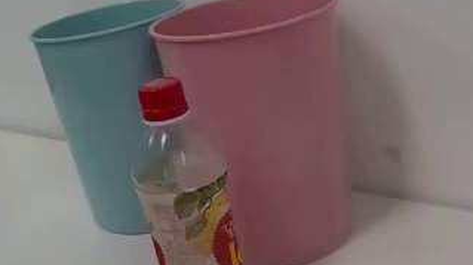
Dragging the red cap at pixel (159, 99) to the left in the image: away from the centre or toward the centre?
Away from the centre
If the gripper is at the image centre, which way, right or left, must it move in the image to reach the red cap at pixel (159, 99)?
Left
Which one is the better candidate to be covered up by placing the other over it, the bottle at pixel (181, 188) or the red cap at pixel (159, 99)?
The red cap
Would the red cap at pixel (159, 99) fit inside a box that only just holds the bottle at pixel (181, 188)?
Yes
